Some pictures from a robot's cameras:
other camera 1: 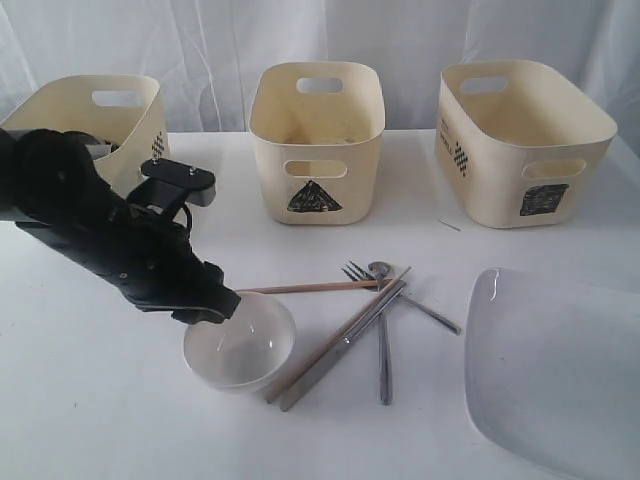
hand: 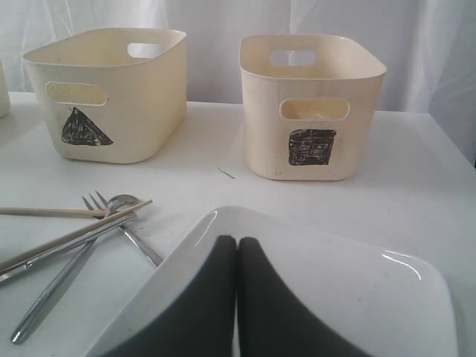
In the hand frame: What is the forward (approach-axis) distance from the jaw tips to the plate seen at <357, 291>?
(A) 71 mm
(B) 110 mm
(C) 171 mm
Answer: (C) 171 mm
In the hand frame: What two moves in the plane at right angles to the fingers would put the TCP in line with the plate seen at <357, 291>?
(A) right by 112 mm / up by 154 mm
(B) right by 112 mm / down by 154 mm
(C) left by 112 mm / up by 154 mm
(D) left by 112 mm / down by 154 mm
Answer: (B) right by 112 mm / down by 154 mm
